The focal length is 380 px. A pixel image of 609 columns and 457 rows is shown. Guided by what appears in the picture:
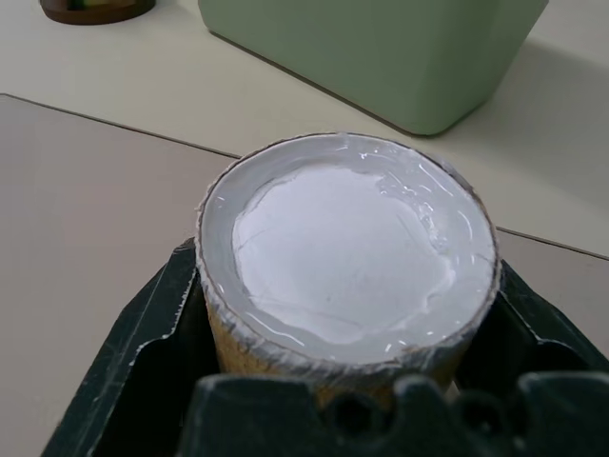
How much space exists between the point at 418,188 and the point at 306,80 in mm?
204

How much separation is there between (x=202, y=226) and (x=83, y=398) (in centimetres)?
3.2

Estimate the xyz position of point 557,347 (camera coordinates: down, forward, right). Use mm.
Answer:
(19, 58, 41)

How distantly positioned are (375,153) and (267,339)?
1.74 inches

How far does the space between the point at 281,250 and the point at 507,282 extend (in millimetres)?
43

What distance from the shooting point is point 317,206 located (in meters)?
0.072

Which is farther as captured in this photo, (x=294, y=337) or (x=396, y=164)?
(x=396, y=164)

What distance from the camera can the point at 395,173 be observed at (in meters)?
0.076

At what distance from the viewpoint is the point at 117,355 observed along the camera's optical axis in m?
0.056

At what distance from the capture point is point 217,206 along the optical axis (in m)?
0.070

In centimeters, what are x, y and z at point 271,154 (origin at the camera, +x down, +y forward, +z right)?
(-1.5, 7.7, -0.6)

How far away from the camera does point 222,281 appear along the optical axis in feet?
0.198

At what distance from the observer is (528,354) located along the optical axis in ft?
0.197

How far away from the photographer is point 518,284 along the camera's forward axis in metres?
0.069

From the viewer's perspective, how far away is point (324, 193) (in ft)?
0.241

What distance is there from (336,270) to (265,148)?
31 mm

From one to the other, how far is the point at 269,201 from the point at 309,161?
1.3 centimetres

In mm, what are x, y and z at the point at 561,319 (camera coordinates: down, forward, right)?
(15, 62, 44)

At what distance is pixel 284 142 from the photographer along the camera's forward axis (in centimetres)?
7.9

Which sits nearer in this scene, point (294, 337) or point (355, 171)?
point (294, 337)
